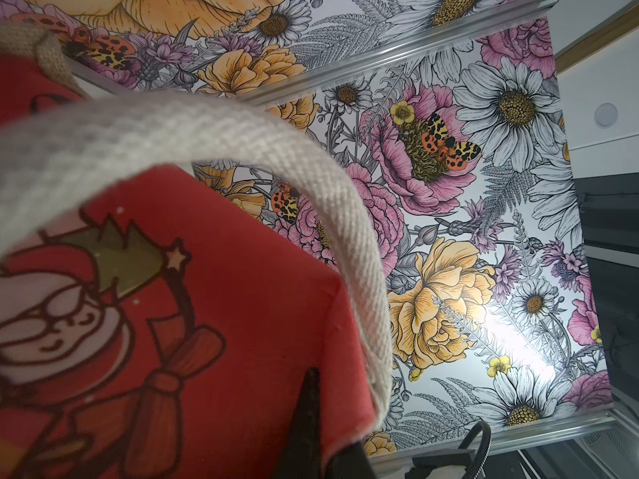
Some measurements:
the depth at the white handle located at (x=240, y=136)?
56 millimetres
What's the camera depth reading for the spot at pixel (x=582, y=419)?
772 millimetres
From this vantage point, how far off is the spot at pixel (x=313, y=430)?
69 millimetres
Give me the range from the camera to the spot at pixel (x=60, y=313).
85 millimetres
